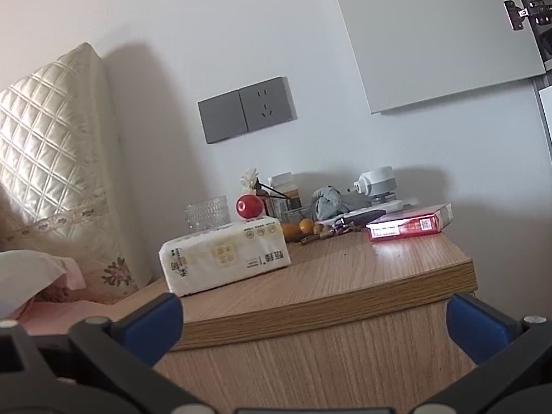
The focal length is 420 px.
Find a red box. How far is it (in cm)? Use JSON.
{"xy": [414, 222], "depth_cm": 41.6}
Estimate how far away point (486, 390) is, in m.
0.062
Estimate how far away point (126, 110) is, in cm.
77.5
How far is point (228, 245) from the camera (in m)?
0.420
